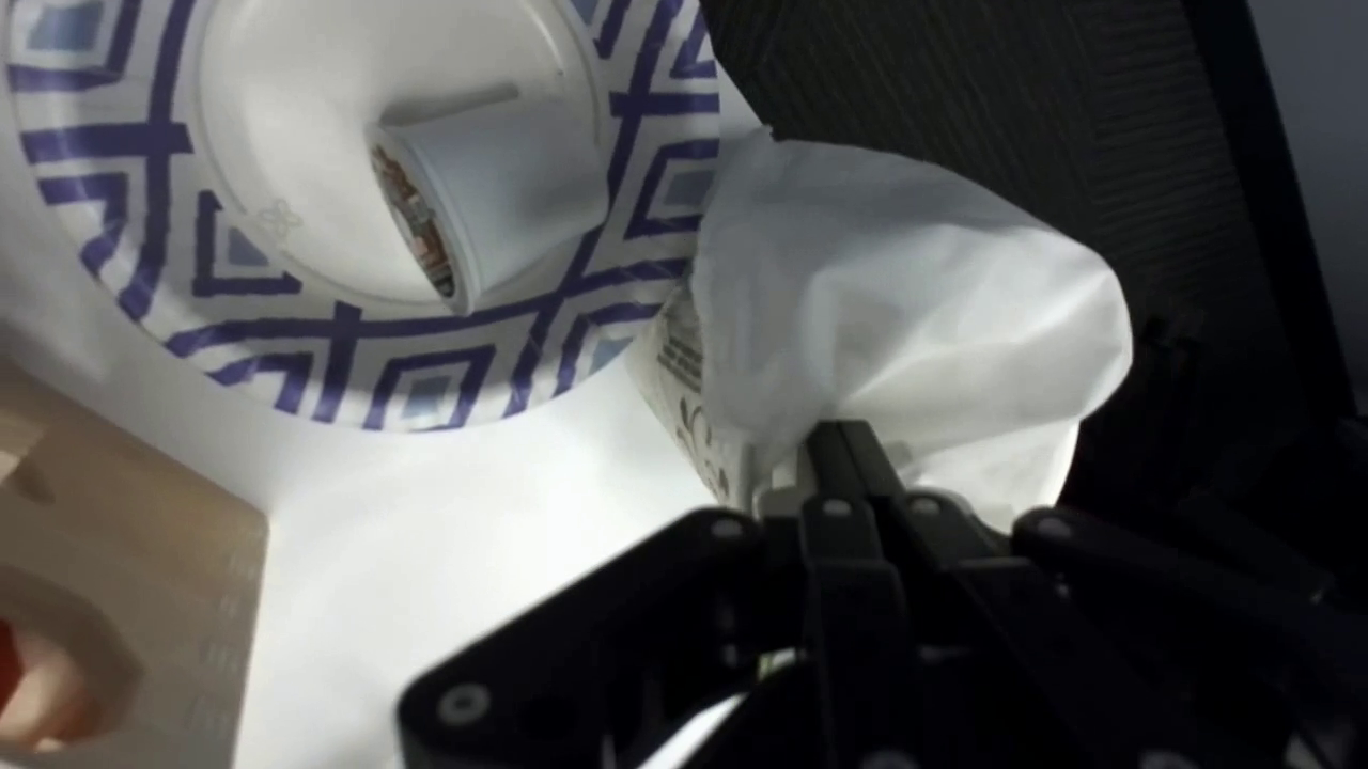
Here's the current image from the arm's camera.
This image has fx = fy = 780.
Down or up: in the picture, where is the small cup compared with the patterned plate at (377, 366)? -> Up
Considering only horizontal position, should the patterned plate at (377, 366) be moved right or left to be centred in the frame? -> Right
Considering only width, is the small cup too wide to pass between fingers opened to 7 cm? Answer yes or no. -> No
